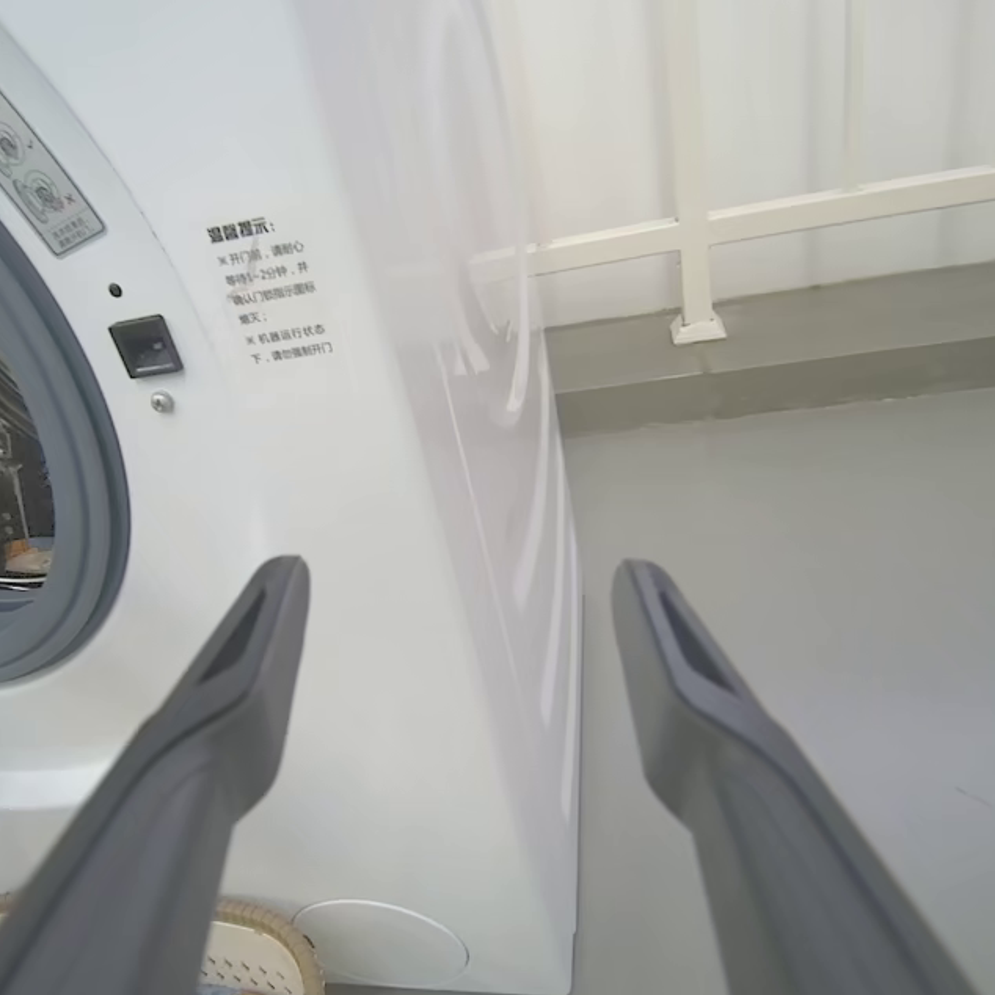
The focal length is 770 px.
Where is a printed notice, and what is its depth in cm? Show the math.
Pixel: (275, 302)
Edges: (257, 217), (293, 370)
Span in the image = √((293 − 257)² + (370 − 217)²) = 157 px
True span ≈ 4.9 cm
Depth = focal length × true span / span in the image = 770 × 4.9 / 157 = 24.0 cm
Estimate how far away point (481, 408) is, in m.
0.377
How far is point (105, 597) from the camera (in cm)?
36.6
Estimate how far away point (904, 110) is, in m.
0.970
